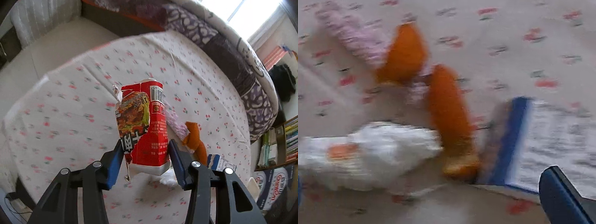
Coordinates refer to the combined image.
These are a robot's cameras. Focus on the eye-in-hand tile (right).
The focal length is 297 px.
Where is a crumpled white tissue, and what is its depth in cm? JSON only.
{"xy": [369, 155], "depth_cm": 15.7}
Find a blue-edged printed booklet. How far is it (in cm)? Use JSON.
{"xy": [570, 155], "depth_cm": 14.5}
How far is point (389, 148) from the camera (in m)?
0.158
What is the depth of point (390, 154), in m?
0.158
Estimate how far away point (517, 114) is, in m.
0.165
